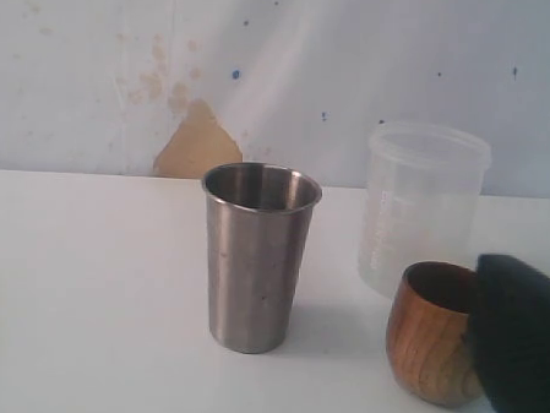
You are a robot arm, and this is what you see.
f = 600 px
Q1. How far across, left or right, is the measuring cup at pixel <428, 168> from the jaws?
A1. right by 16.5 centimetres

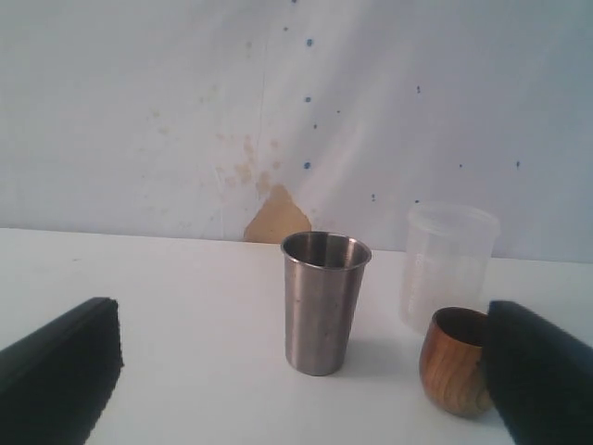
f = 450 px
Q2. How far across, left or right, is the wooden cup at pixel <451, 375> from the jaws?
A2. right by 13.2 centimetres

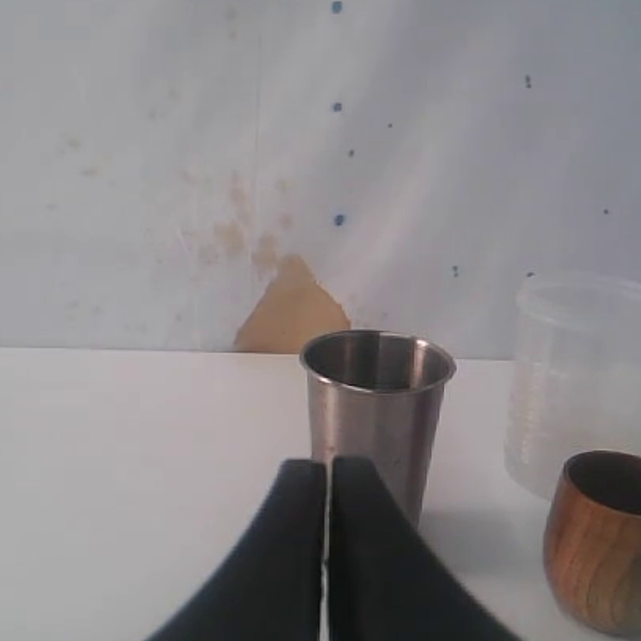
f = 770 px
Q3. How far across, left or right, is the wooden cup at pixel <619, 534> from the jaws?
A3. right by 14.8 centimetres

